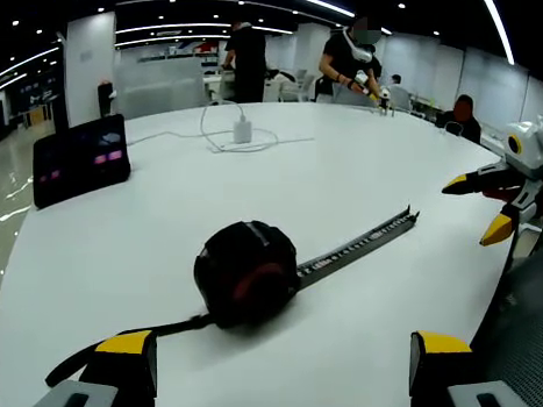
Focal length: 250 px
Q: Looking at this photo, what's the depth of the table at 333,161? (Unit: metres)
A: 0.556m.
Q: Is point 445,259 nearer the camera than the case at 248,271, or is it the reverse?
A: The case at 248,271.
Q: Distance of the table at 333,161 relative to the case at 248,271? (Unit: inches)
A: 17.6in.
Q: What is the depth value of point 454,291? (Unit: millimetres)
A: 233mm.
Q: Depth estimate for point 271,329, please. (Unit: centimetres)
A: 20.4cm.
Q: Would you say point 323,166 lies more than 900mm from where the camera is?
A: No.
